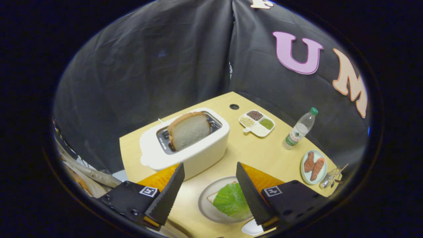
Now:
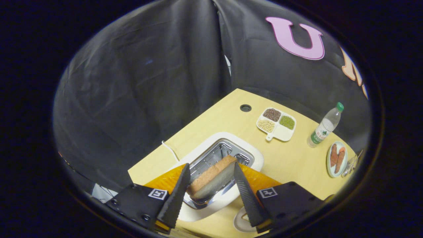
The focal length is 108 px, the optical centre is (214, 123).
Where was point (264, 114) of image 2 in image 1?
[248, 113]
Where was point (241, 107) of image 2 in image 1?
[230, 105]
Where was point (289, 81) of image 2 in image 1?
[279, 91]
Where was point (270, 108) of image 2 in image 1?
[255, 111]
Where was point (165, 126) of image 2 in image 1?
[163, 111]
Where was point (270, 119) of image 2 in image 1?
[252, 118]
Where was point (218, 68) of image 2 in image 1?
[221, 71]
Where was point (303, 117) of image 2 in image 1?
[283, 123]
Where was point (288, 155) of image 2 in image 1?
[260, 148]
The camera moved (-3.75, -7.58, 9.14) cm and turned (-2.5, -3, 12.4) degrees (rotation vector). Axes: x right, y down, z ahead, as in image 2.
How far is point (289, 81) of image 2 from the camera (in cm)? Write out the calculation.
In image 1: (279, 91)
Lens distortion: too large to triangulate
Estimated depth ~ 45.0 cm
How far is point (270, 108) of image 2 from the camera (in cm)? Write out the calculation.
In image 1: (255, 111)
Lens distortion: too large to triangulate
Estimated depth ~ 46.9 cm
